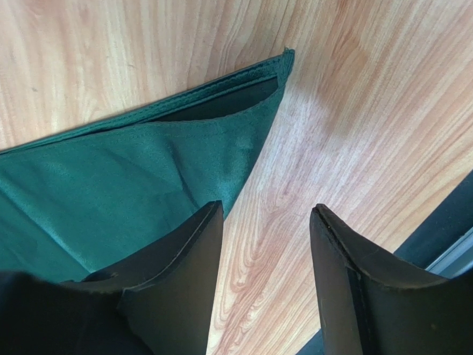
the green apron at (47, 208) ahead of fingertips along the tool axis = 1.9 inches
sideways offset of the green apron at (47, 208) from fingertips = Left: 6.0 inches
